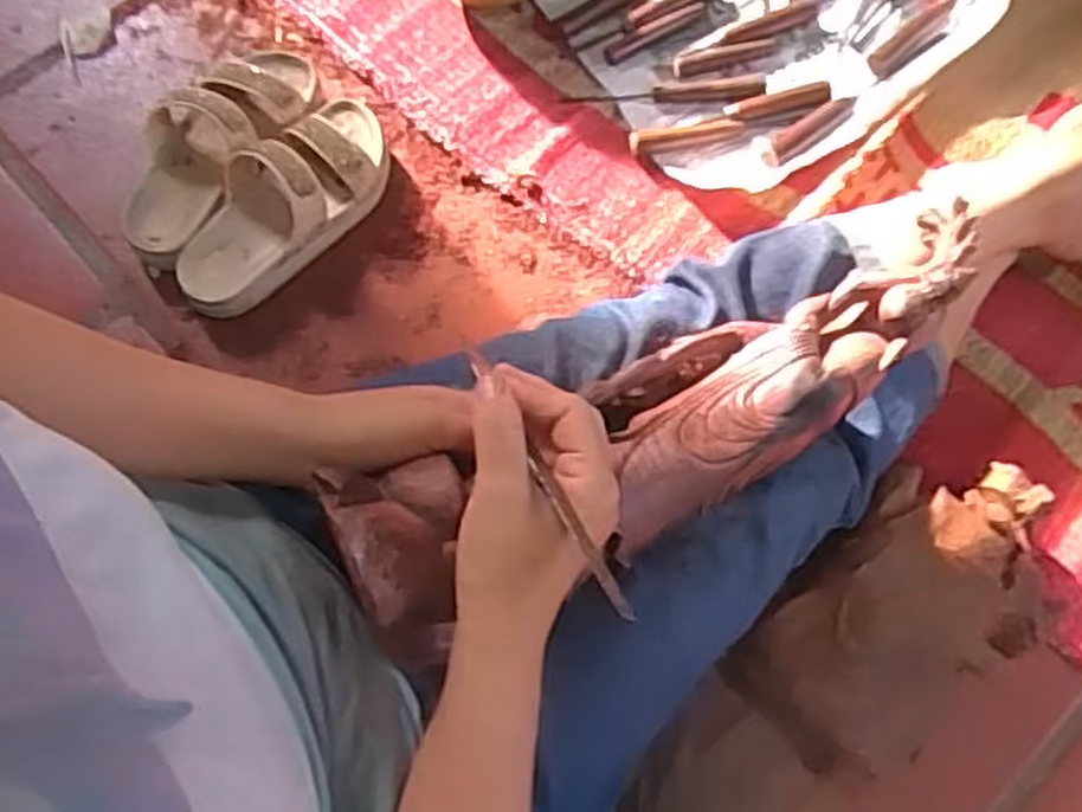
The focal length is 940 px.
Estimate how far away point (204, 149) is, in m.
0.794
